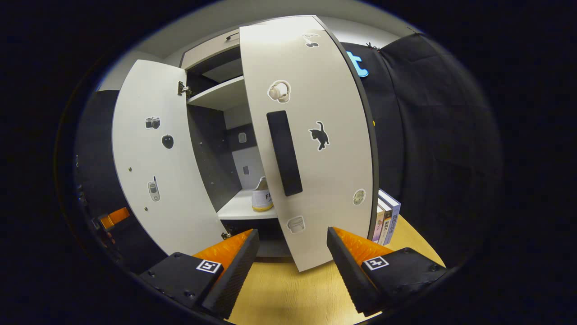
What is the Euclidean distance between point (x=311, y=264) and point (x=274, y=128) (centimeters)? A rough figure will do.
43 cm or so.
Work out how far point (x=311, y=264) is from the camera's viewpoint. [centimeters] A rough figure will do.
Maybe 33 cm.
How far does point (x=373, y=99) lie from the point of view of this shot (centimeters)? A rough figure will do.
That's 68 cm.
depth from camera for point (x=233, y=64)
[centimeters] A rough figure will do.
Somewhere near 40 cm.
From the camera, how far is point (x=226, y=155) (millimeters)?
587 mm.
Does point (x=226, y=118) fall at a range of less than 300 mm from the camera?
nope
